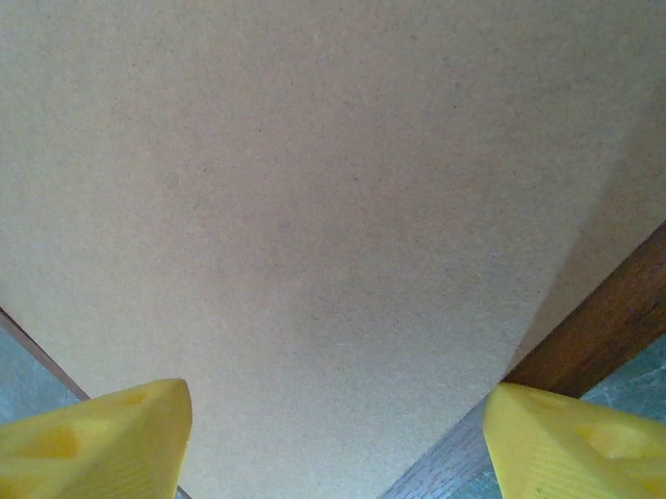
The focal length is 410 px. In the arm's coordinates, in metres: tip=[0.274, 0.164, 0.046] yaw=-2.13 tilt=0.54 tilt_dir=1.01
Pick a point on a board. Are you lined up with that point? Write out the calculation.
Board: at (313, 207)
Spot straight below the gripper: (382, 342)
Error right in the picture ≈ -0.022 m
Error up in the picture ≈ 0.035 m
Picture right, in the arm's axes = (cos(yaw), sin(yaw)) = (cos(-2.13), sin(-2.13)) = (-0.531, -0.848)
Picture up, in the arm's axes = (-sin(yaw), cos(yaw)) = (0.848, -0.531)
Move = error right × picture right + error up × picture up = -0.022 × (-0.531, -0.848) + 0.035 × (0.848, -0.531) = (0.041, 0.000) m
New position = tip + move = (0.274, 0.164) + (0.041, 0.000) = (0.315, 0.164) m
Distance to move = √(0.041² + 0.000²) = 0.041 m
Lined up (within 0.02 m)? 0.041 ≥ 0.02, so no
